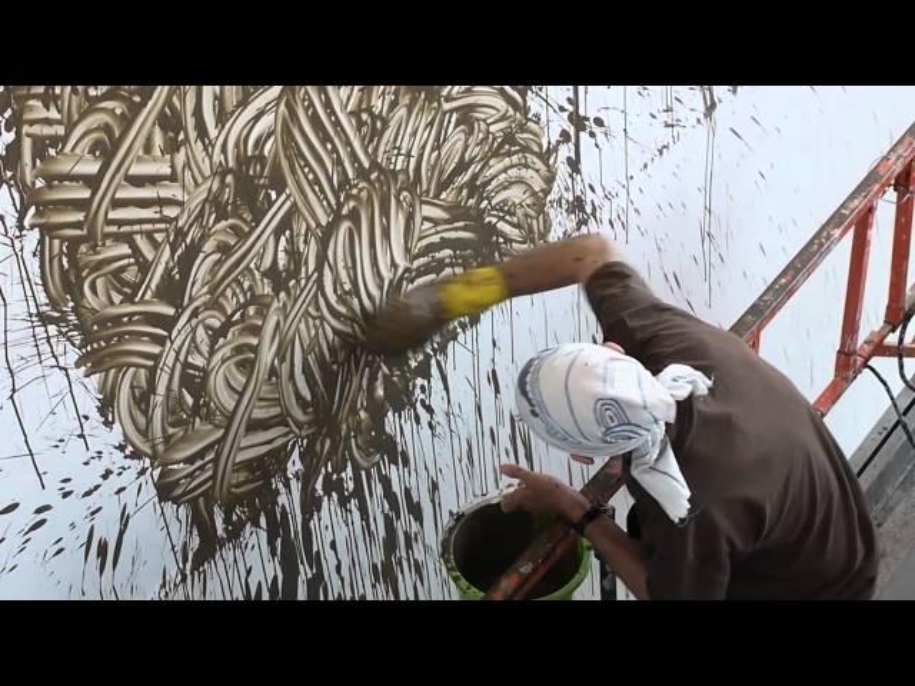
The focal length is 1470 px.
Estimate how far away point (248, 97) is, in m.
2.37
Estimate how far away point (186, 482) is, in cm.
251.9
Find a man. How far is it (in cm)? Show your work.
Pixel: (672, 438)
Endpoints: (462, 275), (869, 596)
Apparent size = √((869 - 462)² + (596 - 275)²) = 518 px
Real size ≈ 88.6 cm
Depth = focal length · real size / apparent size = 1470 · 88.6 / 518 = 251.4 cm
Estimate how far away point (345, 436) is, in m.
2.75
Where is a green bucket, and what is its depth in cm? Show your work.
Pixel: (501, 548)
Endpoints: (442, 536), (588, 572)
Apparent size = √((588 - 442)² + (572 - 536)²) = 150 px
Real size ≈ 29.3 cm
Depth = focal length · real size / apparent size = 1470 · 29.3 / 150 = 287.1 cm
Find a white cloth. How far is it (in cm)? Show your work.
Pixel: (611, 412)
Endpoints: (526, 363), (688, 486)
Apparent size = √((688 - 526)² + (486 - 363)²) = 203 px
Real size ≈ 32.8 cm
Depth = focal length · real size / apparent size = 1470 · 32.8 / 203 = 237.5 cm
